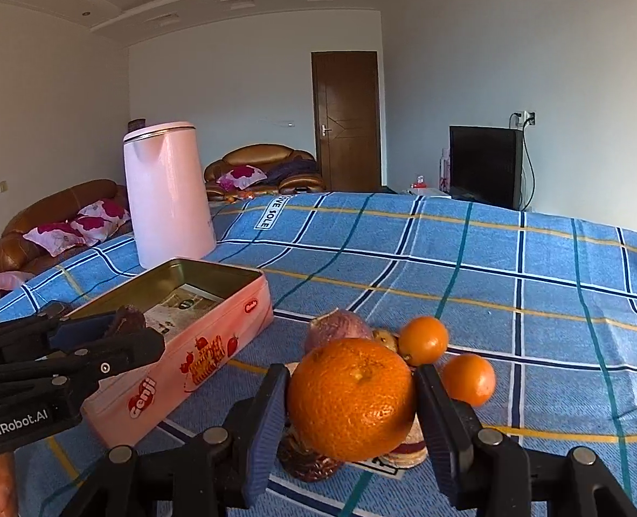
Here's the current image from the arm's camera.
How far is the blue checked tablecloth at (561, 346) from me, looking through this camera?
0.22 m
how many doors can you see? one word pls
One
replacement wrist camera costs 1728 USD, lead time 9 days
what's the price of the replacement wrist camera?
1728 USD
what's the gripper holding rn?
It's holding an orange between its two jaws.
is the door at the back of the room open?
No, it's closed.
